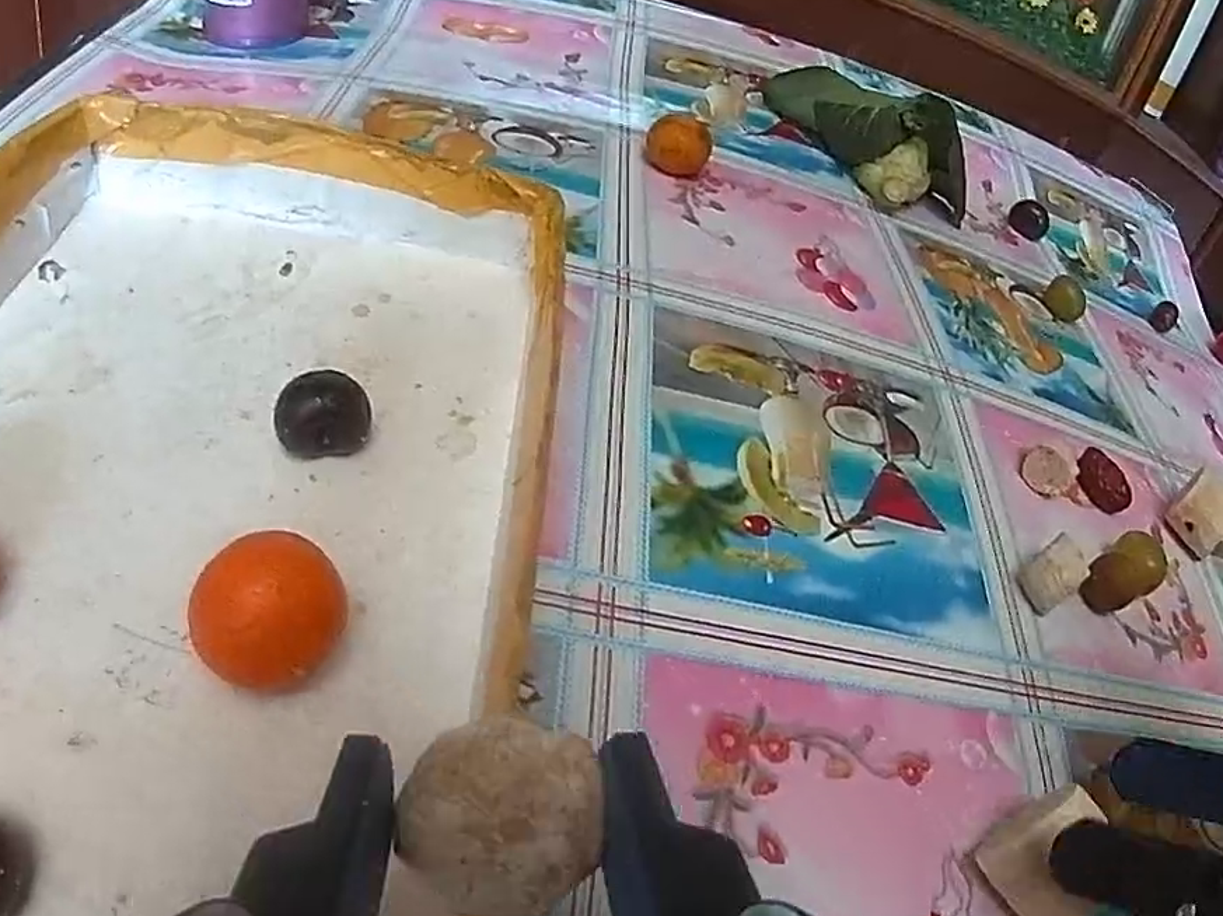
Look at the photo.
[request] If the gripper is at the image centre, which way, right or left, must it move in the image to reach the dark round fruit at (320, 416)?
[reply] left
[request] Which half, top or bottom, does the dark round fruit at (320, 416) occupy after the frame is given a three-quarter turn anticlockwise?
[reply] top
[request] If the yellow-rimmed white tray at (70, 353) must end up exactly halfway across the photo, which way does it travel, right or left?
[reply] right
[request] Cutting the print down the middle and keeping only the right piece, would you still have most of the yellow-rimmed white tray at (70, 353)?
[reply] no
